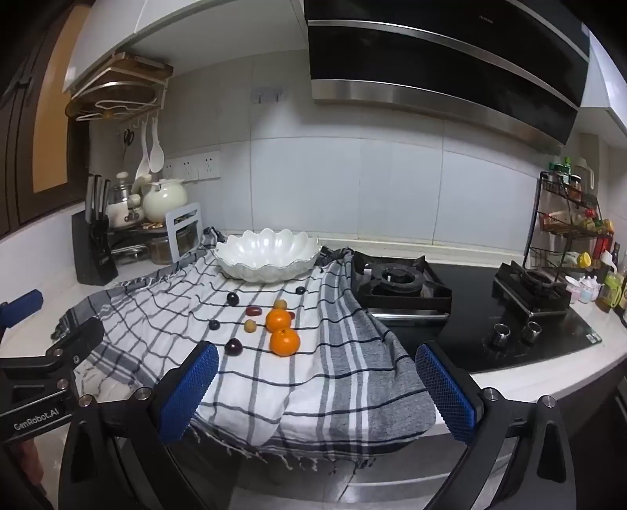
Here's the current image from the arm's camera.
Query: Which one's nearer, pixel 210,321 or pixel 325,413?
Result: Pixel 325,413
Query: What's the camera's distance to pixel 266,288, in centimeters? Round it. Spell it out.
Result: Fifty-five centimetres
Query: Which is farther from the spot the photo was taken from, pixel 378,299 or pixel 185,264?
Result: Pixel 185,264
Query: Check which of pixel 272,68 and pixel 408,90 is farther from the camera.
Result: Pixel 272,68
Query: Pixel 272,68 from pixel 185,264, distance, in centimeters? Round it. Spell it out.
Result: Sixty-five centimetres
